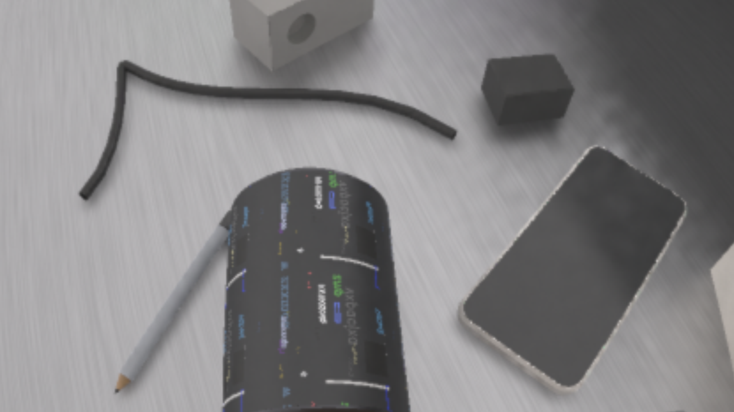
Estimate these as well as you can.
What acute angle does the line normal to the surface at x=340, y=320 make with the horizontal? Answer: 72 deg
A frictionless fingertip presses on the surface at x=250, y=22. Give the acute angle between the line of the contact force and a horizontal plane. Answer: 0 deg
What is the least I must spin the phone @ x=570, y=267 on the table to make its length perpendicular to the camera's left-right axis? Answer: 38 deg
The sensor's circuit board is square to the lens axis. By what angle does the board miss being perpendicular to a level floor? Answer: 55 deg
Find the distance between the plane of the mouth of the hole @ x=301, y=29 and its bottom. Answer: 11 mm
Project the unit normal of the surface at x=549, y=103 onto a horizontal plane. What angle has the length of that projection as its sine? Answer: 90 deg
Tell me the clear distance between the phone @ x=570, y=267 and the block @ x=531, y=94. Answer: 31 mm
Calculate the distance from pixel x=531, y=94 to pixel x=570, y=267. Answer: 110 mm
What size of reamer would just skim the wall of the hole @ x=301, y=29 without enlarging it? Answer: 23 mm
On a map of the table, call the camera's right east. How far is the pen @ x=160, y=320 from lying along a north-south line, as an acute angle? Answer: 22 deg
